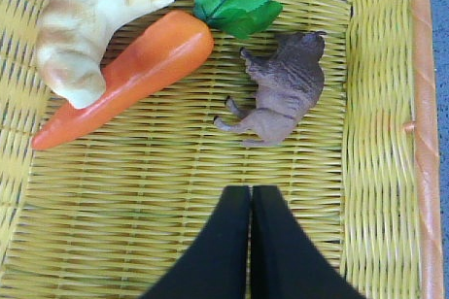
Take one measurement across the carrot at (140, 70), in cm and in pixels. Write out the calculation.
Actual span ≈ 14.2 cm
Edge pixels: (33, 147), (205, 24)
Span in pixels = sqrt((205 - 33)^2 + (147 - 24)^2) = 211 px
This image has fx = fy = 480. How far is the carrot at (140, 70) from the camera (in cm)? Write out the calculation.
Depth = focal length * actual span / span in pixels = 480 * 14.2 / 211 = 32.3 cm
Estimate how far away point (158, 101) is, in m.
0.34
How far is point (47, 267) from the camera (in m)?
0.31
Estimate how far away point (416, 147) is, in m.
0.28
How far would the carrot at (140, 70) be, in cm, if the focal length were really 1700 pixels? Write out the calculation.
Depth = focal length * actual span / span in pixels = 1700 * 14.2 / 211 = 114.4 cm
